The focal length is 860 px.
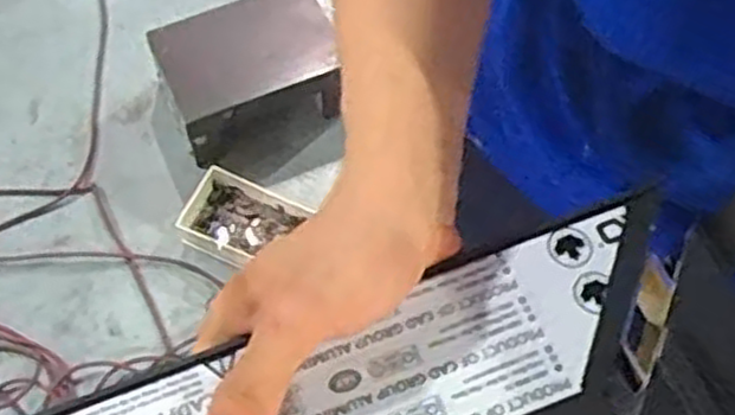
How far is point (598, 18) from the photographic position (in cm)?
40.3

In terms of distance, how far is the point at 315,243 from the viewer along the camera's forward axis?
1.046 ft

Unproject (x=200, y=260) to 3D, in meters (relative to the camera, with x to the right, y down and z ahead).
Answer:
(-0.262, 0.083, 1.341)

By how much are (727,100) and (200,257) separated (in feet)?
3.409

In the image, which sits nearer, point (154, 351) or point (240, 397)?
point (240, 397)

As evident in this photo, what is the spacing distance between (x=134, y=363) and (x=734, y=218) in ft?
3.332

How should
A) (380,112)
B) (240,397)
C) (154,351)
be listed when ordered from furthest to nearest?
(154,351) → (380,112) → (240,397)

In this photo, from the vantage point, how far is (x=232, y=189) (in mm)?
1371

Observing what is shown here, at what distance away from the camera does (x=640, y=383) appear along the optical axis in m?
0.337

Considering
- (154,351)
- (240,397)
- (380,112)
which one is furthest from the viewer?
(154,351)

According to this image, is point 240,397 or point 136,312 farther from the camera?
point 136,312

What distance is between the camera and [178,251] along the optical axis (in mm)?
1366

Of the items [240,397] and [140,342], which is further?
[140,342]

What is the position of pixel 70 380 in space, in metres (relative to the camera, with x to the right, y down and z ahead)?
(-0.444, 0.257, 1.263)

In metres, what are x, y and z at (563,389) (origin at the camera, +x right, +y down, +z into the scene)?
(0.074, 0.069, 0.333)

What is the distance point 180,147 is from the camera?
1423 millimetres

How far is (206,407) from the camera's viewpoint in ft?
1.063

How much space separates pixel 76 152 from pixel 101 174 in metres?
0.057

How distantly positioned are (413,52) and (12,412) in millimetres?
1115

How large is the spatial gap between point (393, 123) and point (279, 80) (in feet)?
3.546

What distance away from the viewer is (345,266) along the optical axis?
31.5 cm

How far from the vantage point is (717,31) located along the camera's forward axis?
357mm

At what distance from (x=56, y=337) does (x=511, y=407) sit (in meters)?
1.126
